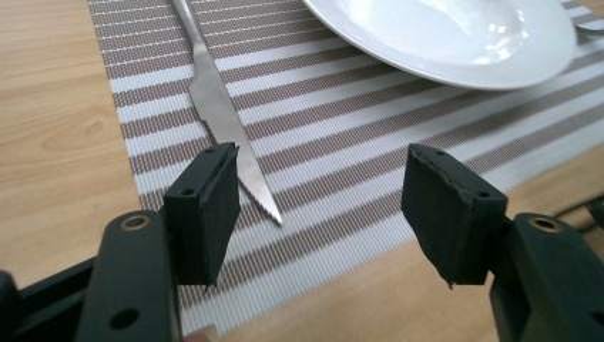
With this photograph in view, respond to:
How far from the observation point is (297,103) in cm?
18.9

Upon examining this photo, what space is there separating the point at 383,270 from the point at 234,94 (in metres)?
0.13

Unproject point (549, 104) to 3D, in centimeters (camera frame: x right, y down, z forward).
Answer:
(18.4, -4.9, 22.6)

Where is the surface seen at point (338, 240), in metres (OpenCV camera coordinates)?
(0.018, 0.033, 0.148)

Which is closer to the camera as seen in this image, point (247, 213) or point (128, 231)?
point (128, 231)

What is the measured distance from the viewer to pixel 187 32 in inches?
8.10

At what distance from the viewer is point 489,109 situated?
213 mm

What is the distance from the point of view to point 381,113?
0.640ft

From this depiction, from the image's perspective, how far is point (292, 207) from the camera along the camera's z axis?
153mm

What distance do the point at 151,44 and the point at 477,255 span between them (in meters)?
0.21

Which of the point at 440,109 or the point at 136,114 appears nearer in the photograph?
the point at 136,114

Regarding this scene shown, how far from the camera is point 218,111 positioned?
0.17 metres

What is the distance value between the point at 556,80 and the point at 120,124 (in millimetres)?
314

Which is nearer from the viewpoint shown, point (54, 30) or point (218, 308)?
point (218, 308)

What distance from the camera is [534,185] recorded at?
184 mm

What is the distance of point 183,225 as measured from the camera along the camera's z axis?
7.6 centimetres

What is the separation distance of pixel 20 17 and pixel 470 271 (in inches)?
10.72

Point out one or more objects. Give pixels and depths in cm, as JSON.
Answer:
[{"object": "plate", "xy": [456, 36], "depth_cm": 24.1}, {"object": "knife", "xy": [220, 121], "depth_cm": 17.1}]
